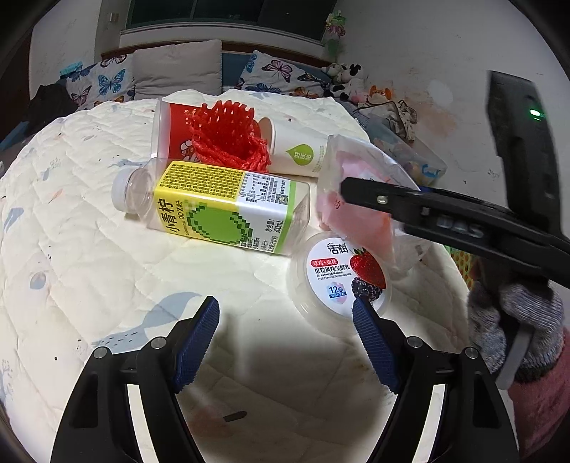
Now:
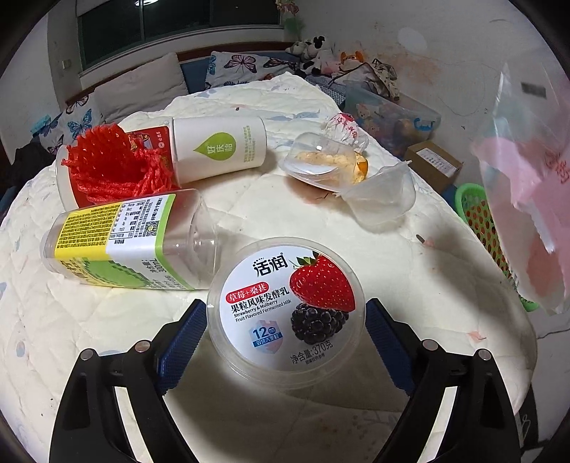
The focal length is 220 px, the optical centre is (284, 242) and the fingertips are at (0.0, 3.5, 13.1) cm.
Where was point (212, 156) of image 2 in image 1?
[296, 160]
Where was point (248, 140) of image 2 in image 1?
[321, 157]
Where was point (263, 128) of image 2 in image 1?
[328, 150]
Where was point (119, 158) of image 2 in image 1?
[236, 134]
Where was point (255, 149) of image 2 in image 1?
[322, 165]
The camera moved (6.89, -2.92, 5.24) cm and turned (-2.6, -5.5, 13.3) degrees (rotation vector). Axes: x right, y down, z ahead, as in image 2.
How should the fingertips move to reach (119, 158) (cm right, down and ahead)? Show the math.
Match in image 1: (236, 134)
Lens distortion: too large to triangulate
Depth ≈ 11.2 cm
Right of the camera ≈ -11.5 cm
Down from the camera ≈ -5.9 cm
Offset = (right, down, depth) − fingertips = (-11.5, -5.9, 11.2) − (0.0, 3.5, 13.1) = (-11.5, -9.4, -1.9) cm
Would the fingertips close on that exact spot? no
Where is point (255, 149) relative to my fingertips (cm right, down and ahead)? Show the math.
Match in image 1: (322, 165)
Lens distortion: small
Without the rotation = (322, 165) rotated by (2.6, 5.5, -13.3) degrees = (324, 143)
Disparity in x = 324 − 255 = 69 px
Pixels from centre = 324 − 284 = 40 px
Depth = (focal length × move right − pixels from centre × move ahead) / disparity = (220 × 6.89 − 40 × 5.24) / 69 = (1515.8 − 209.6) / 69 = 1306.2 / 69 = 18.9 cm
Right of the camera ≈ -2.7 cm
Down from the camera ≈ -8.6 cm
Offset = (right, down, depth) − fingertips = (-2.7, -8.6, 18.9) − (0.0, 3.5, 13.1) = (-2.7, -12.1, 5.8) cm
Would the fingertips close on that exact spot? no
